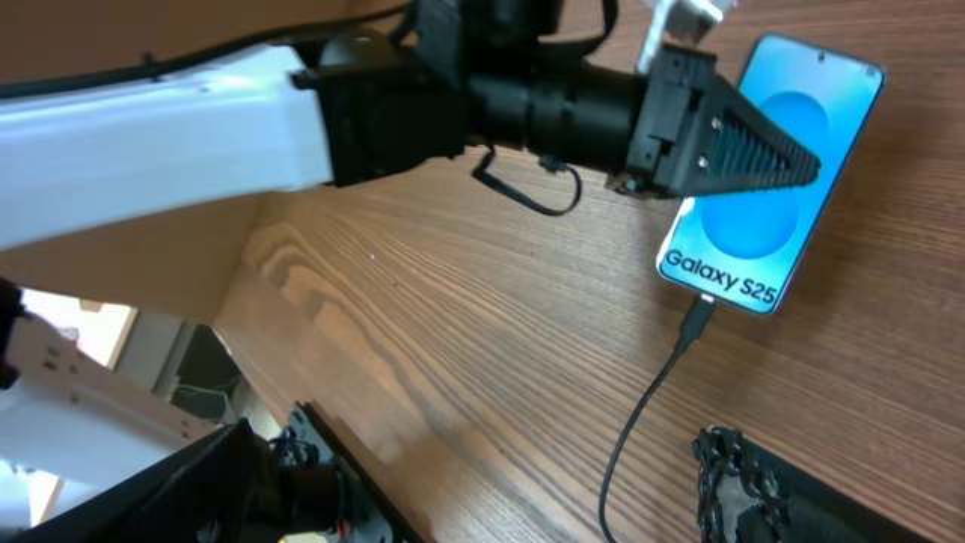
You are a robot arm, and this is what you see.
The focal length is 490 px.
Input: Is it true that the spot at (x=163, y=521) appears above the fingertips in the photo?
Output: No.
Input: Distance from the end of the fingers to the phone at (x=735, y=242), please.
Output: About 23.6 centimeters from the phone at (x=735, y=242).
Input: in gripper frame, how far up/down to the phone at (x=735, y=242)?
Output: The gripper should go 2.8 centimeters down.
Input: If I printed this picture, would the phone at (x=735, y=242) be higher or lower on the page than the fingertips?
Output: The phone at (x=735, y=242) is higher in the picture.
